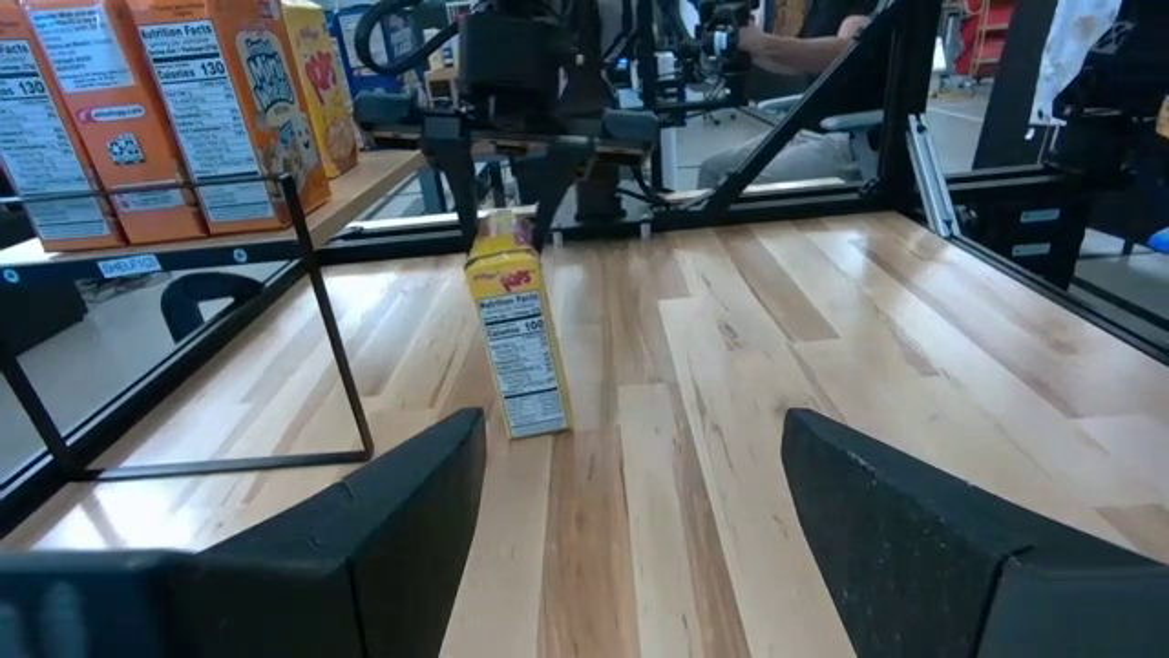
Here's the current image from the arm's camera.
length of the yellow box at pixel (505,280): 5.6 in
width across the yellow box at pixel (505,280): 1.6 in
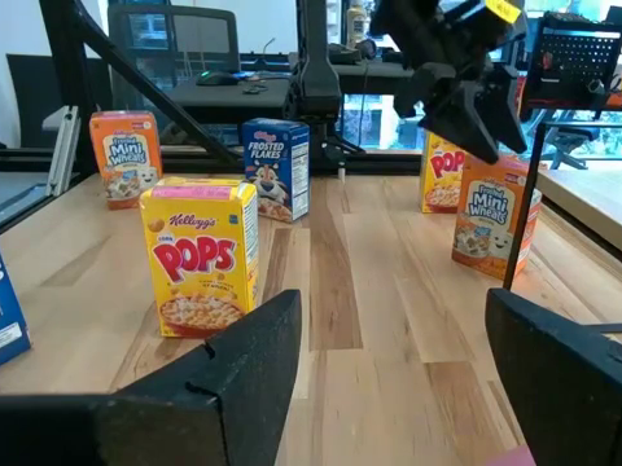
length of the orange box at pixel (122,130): 4.9 in
